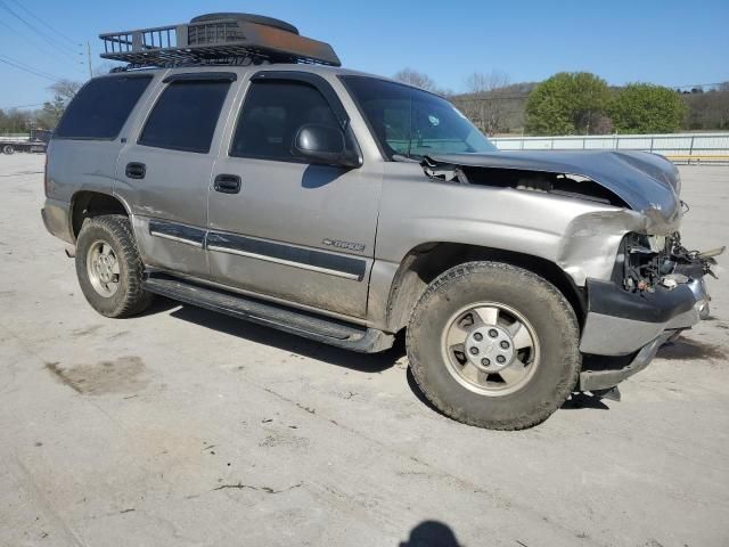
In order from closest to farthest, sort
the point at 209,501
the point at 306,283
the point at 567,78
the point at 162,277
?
the point at 209,501 → the point at 306,283 → the point at 162,277 → the point at 567,78

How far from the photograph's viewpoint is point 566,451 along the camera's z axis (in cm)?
296

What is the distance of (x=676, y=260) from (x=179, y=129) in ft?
11.7

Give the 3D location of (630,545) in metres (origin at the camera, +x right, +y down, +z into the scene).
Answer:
(1.06, 1.08, 2.29)

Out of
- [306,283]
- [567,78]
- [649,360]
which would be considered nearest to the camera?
[649,360]

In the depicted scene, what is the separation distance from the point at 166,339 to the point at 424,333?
230 cm

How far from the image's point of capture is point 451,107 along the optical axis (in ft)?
15.5

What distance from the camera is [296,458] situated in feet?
9.45

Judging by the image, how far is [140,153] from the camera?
4.46 meters

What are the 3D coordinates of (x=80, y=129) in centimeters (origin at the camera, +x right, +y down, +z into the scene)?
(-250, -127, 505)

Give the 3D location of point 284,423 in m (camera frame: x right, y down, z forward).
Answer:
(-0.45, 0.84, 3.23)

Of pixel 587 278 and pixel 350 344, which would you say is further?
pixel 350 344

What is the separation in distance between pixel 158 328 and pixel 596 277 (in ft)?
11.4

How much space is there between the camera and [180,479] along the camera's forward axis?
2.69 metres

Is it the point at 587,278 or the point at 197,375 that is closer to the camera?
the point at 587,278

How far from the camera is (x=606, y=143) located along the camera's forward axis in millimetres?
37406

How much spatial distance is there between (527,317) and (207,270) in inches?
91.9

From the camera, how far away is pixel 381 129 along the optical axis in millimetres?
3508

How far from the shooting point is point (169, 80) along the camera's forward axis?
14.9 feet

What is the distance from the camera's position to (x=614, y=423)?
128 inches

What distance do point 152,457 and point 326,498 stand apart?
94 cm

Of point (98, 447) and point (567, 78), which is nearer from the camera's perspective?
point (98, 447)

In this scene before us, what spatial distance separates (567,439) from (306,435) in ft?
4.61
